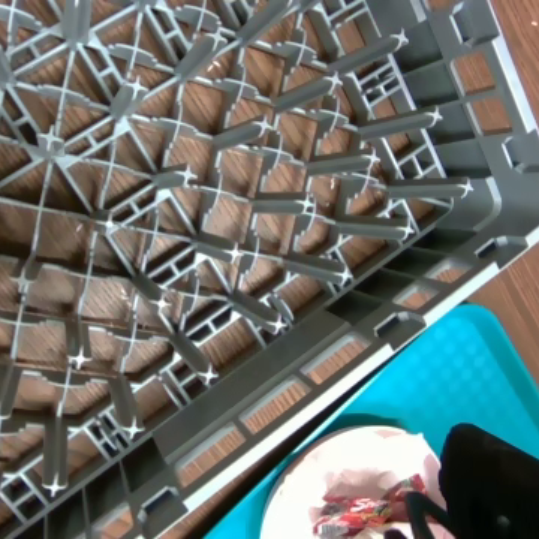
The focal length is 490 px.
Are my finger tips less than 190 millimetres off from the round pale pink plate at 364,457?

no

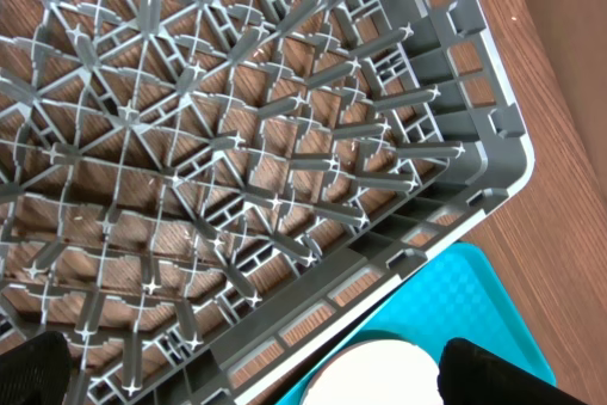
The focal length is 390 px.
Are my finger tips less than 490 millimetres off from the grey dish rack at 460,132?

yes

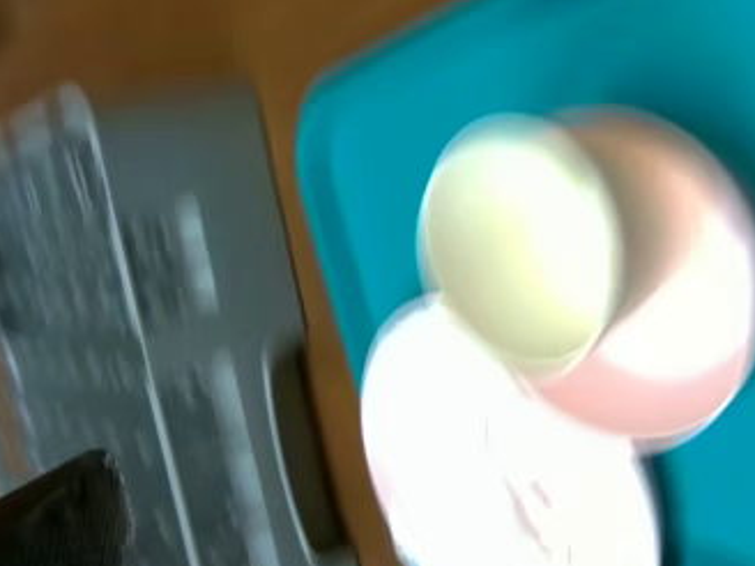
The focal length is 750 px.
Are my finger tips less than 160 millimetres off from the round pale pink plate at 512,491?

no

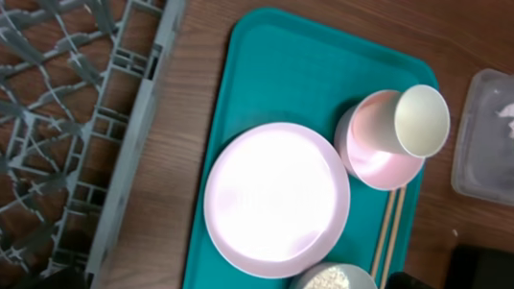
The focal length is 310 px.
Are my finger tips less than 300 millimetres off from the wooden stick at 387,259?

no

